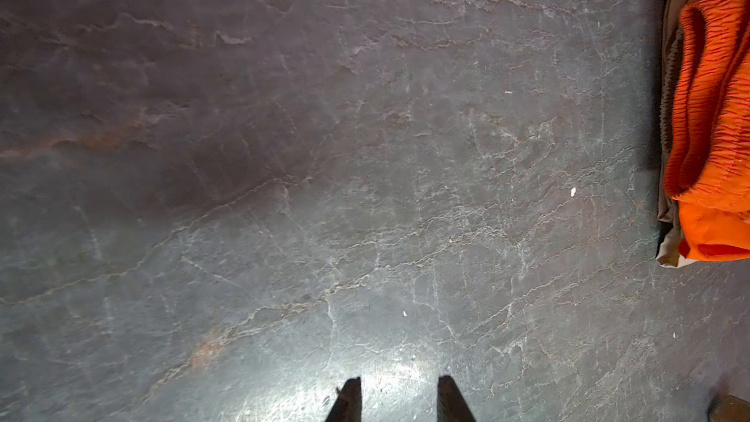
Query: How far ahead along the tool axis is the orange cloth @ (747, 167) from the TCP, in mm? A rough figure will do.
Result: 154 millimeters
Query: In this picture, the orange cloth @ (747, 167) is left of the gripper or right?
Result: right
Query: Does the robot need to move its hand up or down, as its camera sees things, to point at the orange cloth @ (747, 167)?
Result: up
